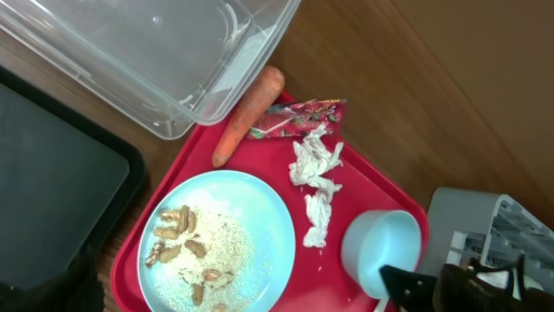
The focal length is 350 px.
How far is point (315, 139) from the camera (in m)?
0.452
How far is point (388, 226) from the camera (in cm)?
49.6
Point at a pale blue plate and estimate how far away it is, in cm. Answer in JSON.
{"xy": [236, 188], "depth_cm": 40.6}
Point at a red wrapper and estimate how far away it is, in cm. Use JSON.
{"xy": [290, 119], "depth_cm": 43.6}
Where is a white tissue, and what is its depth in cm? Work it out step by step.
Location: (316, 159)
Opposite edges: (313, 246), (317, 128)
Apparent span = √((317 - 313)² + (246 - 128)²) = 118 px
Actual span ≈ 15.3 cm
Distance = focal length · actual span / apparent span = 350 · 15.3 / 118 = 45.4 cm
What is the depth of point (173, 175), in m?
0.372
